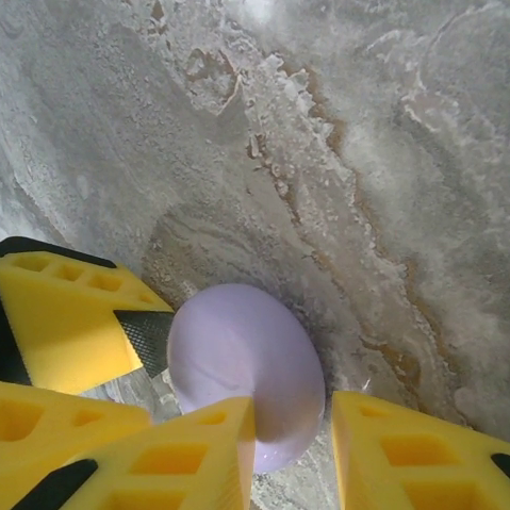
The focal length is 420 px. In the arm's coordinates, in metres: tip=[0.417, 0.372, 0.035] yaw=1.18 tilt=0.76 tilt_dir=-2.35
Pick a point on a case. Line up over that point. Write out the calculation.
Case: pixel (239, 361)
Going straight down, the gripper lands at: (292, 412)
Gap right in the image ~ -0.012 m
Gap up in the image ~ 0.010 m
Image right, in the arm's axes = (cos(yaw), sin(yaw)) = (cos(1.18), sin(1.18)) = (0.381, 0.925)
Image up, in the arm's axes = (-sin(yaw), cos(yaw)) = (-0.925, 0.381)
Move = gap right * image right + gap up * image up = -0.012 * (0.381, 0.925) + 0.010 * (-0.925, 0.381) = (-0.014, -0.007) m
Goal = tip + move = (0.417, 0.372) + (-0.014, -0.007) = (0.403, 0.365) m
Length of the move = sqrt((-0.014)**2 + (-0.007)**2) = 0.016 m
Lined up to begin with (within 0.02 m)? 0.016 < 0.02, so yes
